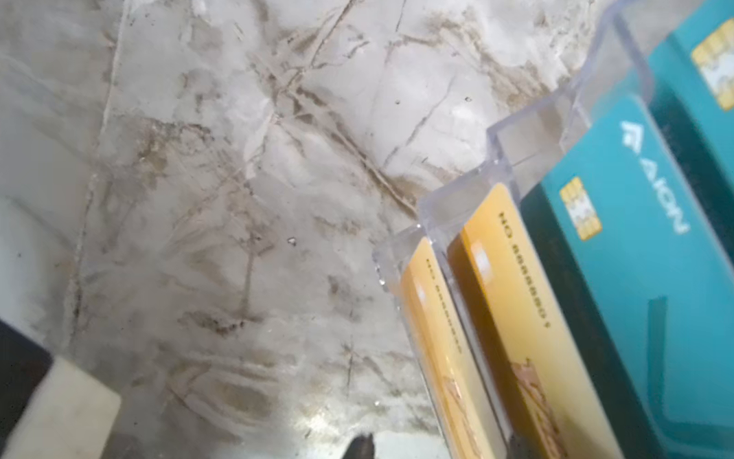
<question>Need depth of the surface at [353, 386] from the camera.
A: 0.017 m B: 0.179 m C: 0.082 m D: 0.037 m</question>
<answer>B</answer>
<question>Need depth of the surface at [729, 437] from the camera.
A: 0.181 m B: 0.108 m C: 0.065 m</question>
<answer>C</answer>
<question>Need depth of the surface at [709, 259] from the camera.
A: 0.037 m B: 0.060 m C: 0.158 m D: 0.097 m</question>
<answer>B</answer>
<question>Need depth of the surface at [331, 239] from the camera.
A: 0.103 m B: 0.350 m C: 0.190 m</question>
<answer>C</answer>
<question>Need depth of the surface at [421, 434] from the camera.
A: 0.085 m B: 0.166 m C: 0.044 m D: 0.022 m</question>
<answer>B</answer>
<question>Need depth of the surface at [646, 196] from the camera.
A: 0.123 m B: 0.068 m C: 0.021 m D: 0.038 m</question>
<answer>B</answer>
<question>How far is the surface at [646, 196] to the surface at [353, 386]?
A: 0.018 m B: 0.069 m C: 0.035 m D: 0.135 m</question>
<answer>D</answer>
